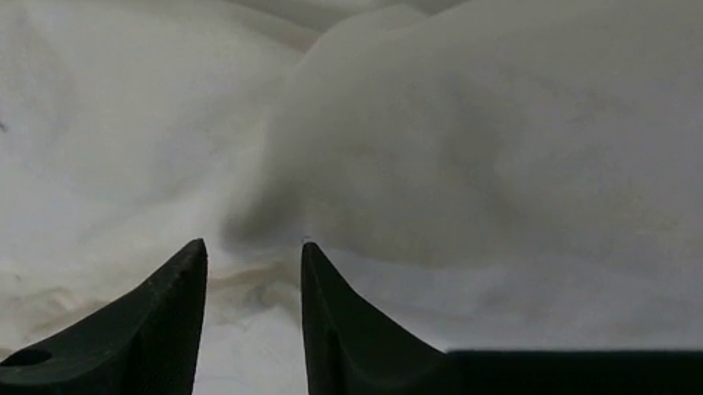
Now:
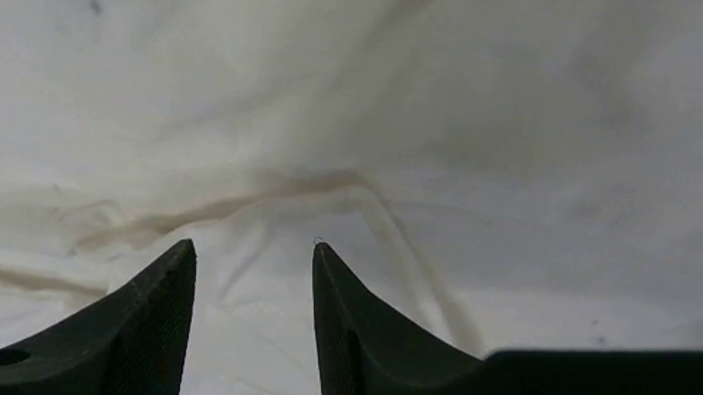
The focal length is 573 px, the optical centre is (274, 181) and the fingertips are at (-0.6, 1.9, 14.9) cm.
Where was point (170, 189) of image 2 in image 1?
[106, 278]
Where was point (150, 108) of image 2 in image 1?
[67, 210]
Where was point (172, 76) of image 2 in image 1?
[77, 182]
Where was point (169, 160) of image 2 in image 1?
[97, 254]
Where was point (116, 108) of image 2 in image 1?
[39, 211]
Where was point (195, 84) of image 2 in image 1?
[99, 189]
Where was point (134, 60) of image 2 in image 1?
[42, 170]
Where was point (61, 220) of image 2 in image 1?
[19, 308]
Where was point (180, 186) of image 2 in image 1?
[114, 275]
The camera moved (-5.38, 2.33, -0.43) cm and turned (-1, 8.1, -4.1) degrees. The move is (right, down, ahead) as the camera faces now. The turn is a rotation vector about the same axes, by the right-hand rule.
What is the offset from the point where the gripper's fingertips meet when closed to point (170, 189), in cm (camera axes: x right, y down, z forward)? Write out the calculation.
Same point in image 1: (106, 278)
Lens distortion: small
Corrected for the turn = (106, 278) rotated by (1, -8.1, 4.1) degrees = (8, 257)
Shift in x = 8 - 170 = -162 px
Pixels from centre = 8 - 274 = -266 px
Depth = (focal length * move right - pixels from centre * move ahead) / shift = (573 * (-5.38) - (-266) * (-0.43)) / (-162) = (-3082.74 - 114.38) / (-162) = -3197.12 / (-162) = 19.7 cm
Right of the camera = (x - centre x) * depth / focal length = (170 - 274) * 19.7 / 573 = -3.6 cm
Down from the camera = (y - centre y) * depth / focal length = (189 - 181) * 19.7 / 573 = 0.3 cm
Offset = (right, down, depth) - fingertips = (-3.6, 0.3, 19.7) - (-0.6, 1.9, 14.9) = (-3.0, -1.6, 4.8) cm
Is that point where the fingertips would close? no
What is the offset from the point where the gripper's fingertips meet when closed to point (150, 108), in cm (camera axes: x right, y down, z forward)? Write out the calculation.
Same point in image 1: (67, 210)
Lens distortion: small
Corrected for the turn = (67, 210) rotated by (1, -8.1, 4.1) degrees = (-31, 183)
Shift in x = -31 - 150 = -181 px
Pixels from centre = -31 - 274 = -305 px
Depth = (focal length * move right - pixels from centre * move ahead) / shift = (573 * (-5.38) - (-305) * (-0.43)) / (-181) = (-3082.74 - 131.15) / (-181) = -3213.89 / (-181) = 17.8 cm
Right of the camera = (x - centre x) * depth / focal length = (150 - 274) * 17.8 / 573 = -3.9 cm
Down from the camera = (y - centre y) * depth / focal length = (108 - 181) * 17.8 / 573 = -2.3 cm
Offset = (right, down, depth) - fingertips = (-3.9, -2.3, 17.8) - (-0.6, 1.9, 14.9) = (-3.3, -4.2, 2.9) cm
Is that point where the fingertips would close? no
